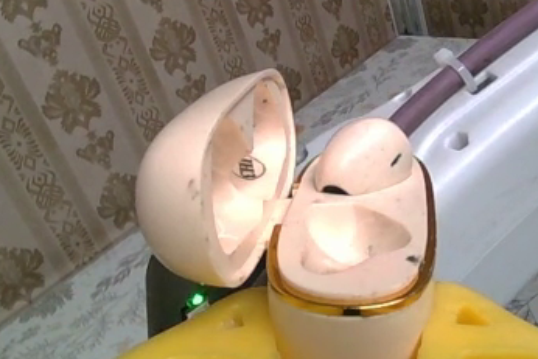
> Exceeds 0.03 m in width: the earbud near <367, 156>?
no
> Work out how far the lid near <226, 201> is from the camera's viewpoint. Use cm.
Close to 8.8 cm.
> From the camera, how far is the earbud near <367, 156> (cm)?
Depth: 9.6 cm.
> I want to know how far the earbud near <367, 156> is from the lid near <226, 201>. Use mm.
Looks like 23 mm.
